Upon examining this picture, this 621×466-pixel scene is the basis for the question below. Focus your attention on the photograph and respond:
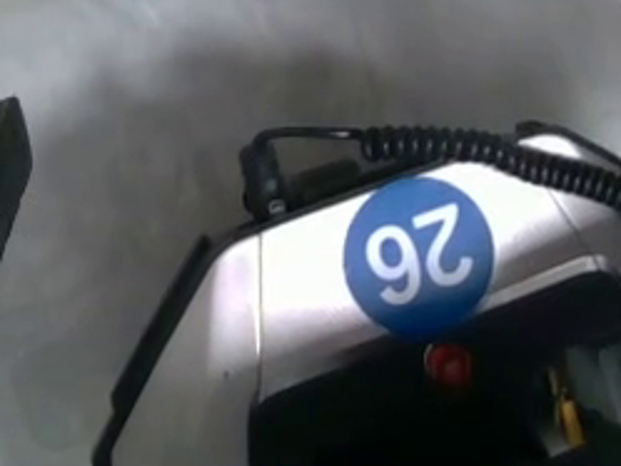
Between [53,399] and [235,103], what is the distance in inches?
11.88

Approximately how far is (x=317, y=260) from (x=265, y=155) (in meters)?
0.078

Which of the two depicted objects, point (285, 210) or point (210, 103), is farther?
point (210, 103)

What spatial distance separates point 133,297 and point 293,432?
0.246 m

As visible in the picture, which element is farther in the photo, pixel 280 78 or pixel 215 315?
pixel 280 78

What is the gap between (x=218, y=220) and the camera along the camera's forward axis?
2.356 ft

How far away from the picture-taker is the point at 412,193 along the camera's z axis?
510mm

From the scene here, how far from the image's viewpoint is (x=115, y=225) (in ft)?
2.293

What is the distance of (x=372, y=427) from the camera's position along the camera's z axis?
0.536 metres

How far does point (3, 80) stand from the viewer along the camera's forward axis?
660 millimetres

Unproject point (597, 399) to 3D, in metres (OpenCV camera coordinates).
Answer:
(0.203, 0.117, 0.595)

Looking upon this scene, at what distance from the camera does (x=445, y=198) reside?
20.29 inches

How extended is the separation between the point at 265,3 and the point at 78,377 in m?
0.366

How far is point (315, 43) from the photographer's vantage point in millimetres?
721

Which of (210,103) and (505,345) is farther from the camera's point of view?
(210,103)

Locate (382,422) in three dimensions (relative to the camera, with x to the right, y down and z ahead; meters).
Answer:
(0.046, 0.121, 0.536)

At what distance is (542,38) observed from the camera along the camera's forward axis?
772mm

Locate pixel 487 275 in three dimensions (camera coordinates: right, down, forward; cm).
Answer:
(11.3, 2.6, 53.1)

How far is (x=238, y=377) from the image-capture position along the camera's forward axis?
503 millimetres

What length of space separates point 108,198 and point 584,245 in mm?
387

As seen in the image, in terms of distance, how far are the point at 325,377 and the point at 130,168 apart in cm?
28.5
